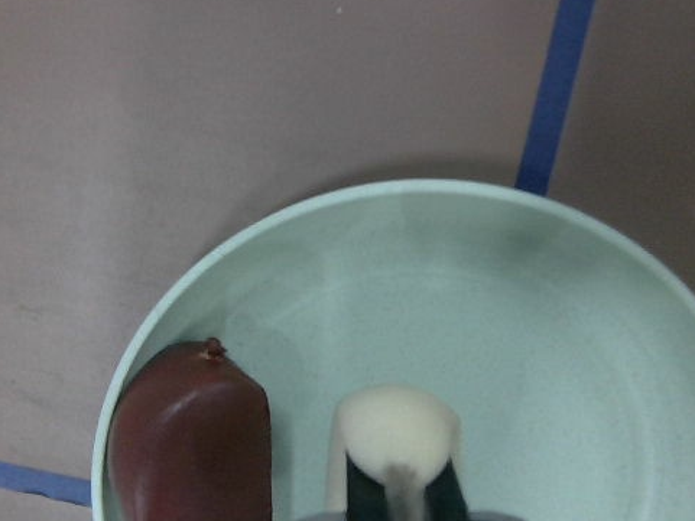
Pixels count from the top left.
How far does the spot at pixel (19, 514) sit from the spot at pixel (130, 119)?
A. 0.144 m
B. 0.304 m
C. 0.210 m
D. 0.100 m
Answer: A. 0.144 m
Let me check the distance from the spot at pixel (578, 451) to the spot at pixel (55, 185).
A. 0.186 m
B. 0.374 m
Answer: A. 0.186 m
The spot at pixel (162, 28) vs the spot at pixel (19, 514), which is nearer the lens?
A. the spot at pixel (19, 514)
B. the spot at pixel (162, 28)
Answer: B. the spot at pixel (162, 28)
